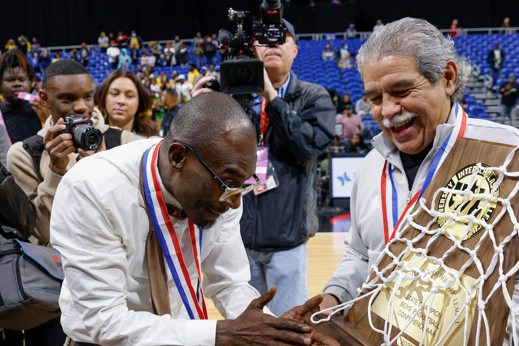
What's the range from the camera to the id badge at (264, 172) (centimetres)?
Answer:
Approx. 235.9 centimetres
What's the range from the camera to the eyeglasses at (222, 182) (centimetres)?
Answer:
Approx. 151.7 centimetres
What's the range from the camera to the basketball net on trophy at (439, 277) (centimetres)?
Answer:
Approx. 139.7 centimetres
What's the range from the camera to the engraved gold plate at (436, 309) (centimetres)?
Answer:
Approx. 139.4 centimetres
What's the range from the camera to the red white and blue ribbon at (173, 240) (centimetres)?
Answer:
Approx. 159.8 centimetres
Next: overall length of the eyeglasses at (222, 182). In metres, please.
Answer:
Approx. 0.167 metres
